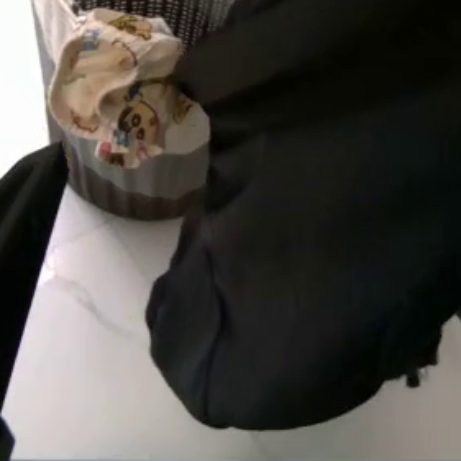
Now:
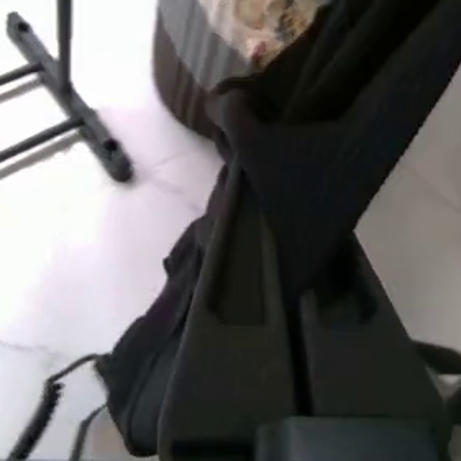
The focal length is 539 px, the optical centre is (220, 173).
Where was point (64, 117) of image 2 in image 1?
out of view
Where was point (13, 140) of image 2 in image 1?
out of view
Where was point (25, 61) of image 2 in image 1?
out of view
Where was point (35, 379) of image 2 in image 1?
out of view
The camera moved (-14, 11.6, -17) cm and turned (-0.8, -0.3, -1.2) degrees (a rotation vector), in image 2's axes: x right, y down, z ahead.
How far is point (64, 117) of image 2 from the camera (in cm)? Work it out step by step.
In image 1: out of view, so can't triangulate
Estimated depth: about 96.0 cm
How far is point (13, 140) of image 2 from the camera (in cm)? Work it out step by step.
In image 1: out of view, so can't triangulate
Estimated depth: about 91.0 cm
